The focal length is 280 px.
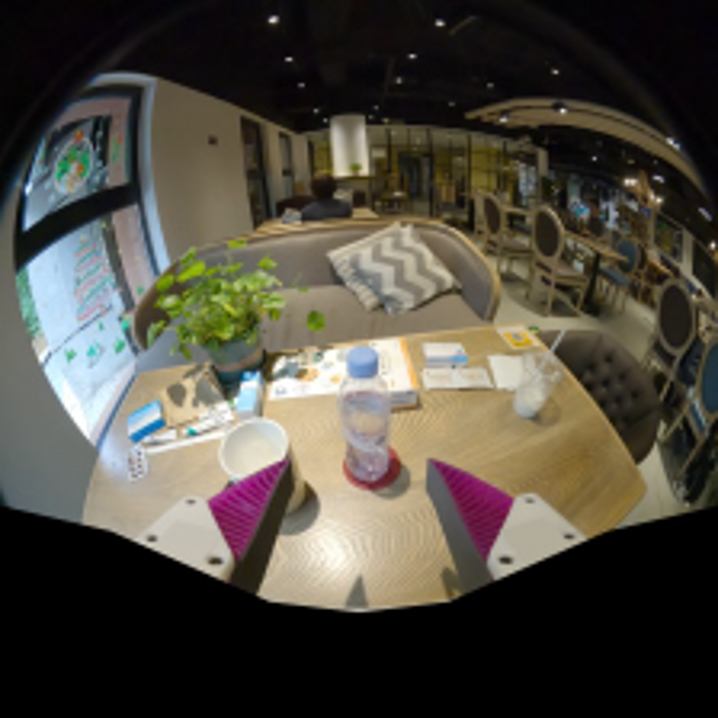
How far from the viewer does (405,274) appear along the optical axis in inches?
49.26

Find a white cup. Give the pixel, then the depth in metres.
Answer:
(254, 453), 0.334 metres

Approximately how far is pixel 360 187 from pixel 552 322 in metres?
3.65

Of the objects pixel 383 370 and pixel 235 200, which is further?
pixel 235 200

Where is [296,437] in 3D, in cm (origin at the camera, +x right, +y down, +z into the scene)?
(-11.3, 14.0, 46.9)

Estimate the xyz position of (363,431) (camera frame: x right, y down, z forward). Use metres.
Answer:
(0.003, 0.078, 0.291)

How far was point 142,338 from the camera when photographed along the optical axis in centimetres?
107.3

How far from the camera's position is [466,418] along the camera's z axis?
0.48 meters

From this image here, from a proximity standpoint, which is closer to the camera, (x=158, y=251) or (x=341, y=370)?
(x=341, y=370)

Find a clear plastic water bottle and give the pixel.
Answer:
(367, 421)

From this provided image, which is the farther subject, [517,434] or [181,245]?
[181,245]

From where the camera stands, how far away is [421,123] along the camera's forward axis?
4150 mm

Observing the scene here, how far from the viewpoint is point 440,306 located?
1.25m

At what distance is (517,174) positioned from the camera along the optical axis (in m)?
4.73

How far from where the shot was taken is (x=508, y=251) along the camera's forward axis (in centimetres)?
259.3

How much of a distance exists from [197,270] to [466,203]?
6.56 m

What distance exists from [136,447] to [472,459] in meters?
0.67

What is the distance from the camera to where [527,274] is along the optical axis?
3032mm

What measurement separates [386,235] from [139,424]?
133.5cm
